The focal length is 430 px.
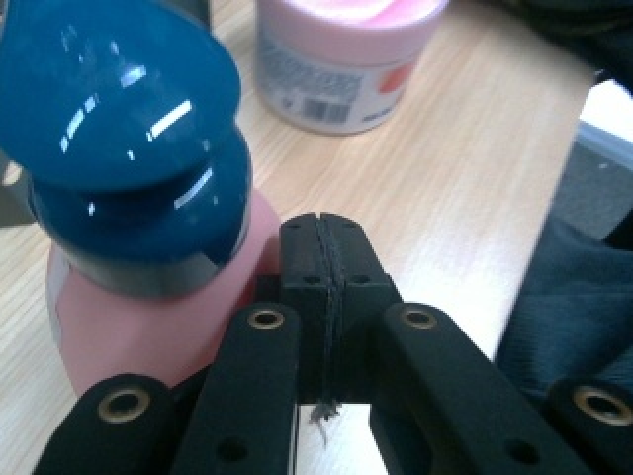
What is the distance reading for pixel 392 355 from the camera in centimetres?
7.0

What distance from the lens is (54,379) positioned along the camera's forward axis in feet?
0.543

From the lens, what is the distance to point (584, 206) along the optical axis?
1.063 metres

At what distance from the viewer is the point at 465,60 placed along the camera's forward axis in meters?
0.299

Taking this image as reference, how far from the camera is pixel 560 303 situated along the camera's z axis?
26.2 centimetres

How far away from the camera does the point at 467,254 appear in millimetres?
227

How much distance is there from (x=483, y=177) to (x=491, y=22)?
14.5 centimetres

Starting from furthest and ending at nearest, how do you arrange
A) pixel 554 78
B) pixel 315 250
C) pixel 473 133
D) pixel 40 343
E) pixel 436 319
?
1. pixel 554 78
2. pixel 473 133
3. pixel 40 343
4. pixel 315 250
5. pixel 436 319

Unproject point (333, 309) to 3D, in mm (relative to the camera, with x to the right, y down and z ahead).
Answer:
(3, 14, 82)

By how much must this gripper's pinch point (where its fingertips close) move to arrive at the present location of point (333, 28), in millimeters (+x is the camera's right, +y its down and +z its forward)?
(8, -100, 78)

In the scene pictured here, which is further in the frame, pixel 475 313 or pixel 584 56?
pixel 584 56

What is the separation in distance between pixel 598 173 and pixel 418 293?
1.130 meters

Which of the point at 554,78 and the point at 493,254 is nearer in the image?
the point at 493,254

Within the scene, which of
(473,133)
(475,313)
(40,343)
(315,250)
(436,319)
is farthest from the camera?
(473,133)

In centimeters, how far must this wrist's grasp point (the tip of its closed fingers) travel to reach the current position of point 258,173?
12.6

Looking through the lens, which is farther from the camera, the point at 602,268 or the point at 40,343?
the point at 602,268

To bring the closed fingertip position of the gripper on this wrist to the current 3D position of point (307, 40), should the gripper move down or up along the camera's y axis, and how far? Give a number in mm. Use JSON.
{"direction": "up", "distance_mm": 99}

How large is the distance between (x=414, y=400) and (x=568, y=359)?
22.0 centimetres

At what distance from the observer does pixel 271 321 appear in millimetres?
76

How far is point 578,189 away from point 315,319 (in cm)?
119.0

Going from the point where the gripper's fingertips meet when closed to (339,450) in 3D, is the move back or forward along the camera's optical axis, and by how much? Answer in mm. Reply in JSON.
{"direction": "forward", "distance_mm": 59}

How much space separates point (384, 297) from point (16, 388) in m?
0.162

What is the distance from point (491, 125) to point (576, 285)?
0.119m

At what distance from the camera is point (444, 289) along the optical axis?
215mm

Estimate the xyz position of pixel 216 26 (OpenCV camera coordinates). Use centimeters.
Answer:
(-6.6, -13.8, 27.6)

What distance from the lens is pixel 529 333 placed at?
0.246m

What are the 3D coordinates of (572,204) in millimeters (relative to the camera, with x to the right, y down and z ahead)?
(597, -77, 1062)
